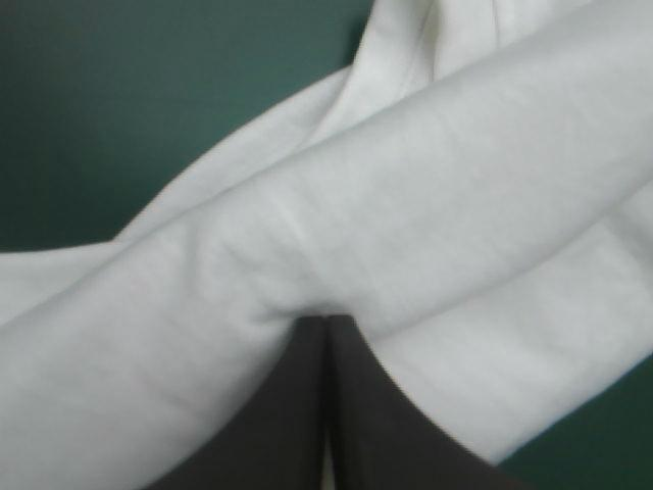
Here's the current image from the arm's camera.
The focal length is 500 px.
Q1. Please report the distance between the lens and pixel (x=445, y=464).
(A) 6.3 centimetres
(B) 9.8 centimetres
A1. (A)

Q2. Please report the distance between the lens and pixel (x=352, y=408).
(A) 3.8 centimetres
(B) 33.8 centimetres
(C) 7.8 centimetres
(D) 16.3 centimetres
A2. (C)

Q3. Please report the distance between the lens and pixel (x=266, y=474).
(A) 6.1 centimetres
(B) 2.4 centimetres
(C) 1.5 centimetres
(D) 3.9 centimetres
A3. (A)

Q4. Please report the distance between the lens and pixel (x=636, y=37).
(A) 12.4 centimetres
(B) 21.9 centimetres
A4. (A)

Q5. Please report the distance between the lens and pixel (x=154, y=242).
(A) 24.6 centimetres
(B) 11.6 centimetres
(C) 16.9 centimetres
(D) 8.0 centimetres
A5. (B)

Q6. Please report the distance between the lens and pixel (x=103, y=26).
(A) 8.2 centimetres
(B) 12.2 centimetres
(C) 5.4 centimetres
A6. (B)

